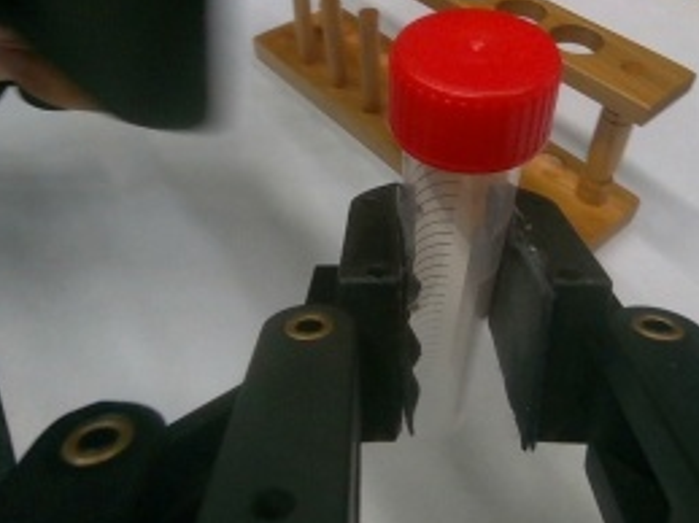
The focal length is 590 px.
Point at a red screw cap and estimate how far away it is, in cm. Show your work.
Location: (476, 60)
Opposite edges: (392, 90), (557, 90)
Size in pixels = 557 - 392 = 165 px
Real size ~ 1.6 cm
Depth = focal length * real size / size in pixels = 590 * 1.6 / 165 = 5.7 cm
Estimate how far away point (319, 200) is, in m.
0.296
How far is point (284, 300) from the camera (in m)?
0.255
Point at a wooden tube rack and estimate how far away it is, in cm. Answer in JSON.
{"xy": [325, 49], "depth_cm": 32.7}
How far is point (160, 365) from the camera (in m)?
0.235
